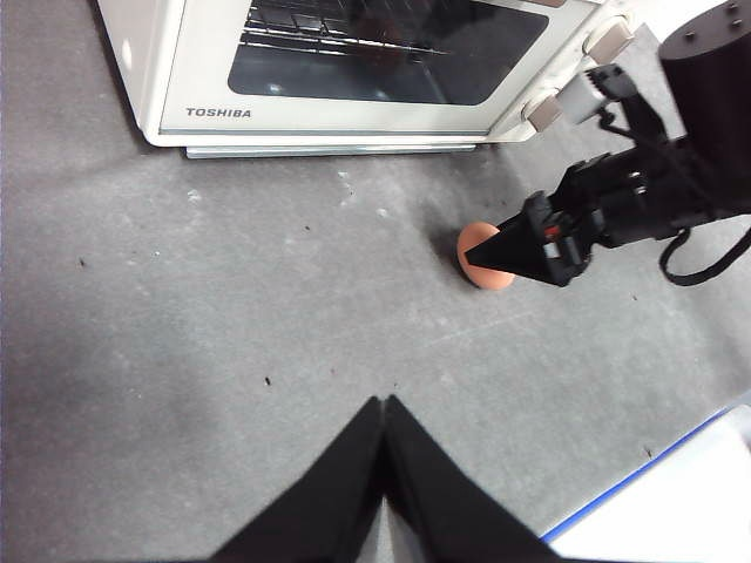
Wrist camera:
- camera to the toaster oven at pixel (228, 76) distance pls
- 31.2 centimetres.
- Sideways and up-down adjustment to point the claw at the toaster oven at pixel (228, 76)?
- Left by 9.2 centimetres; up by 7.4 centimetres.
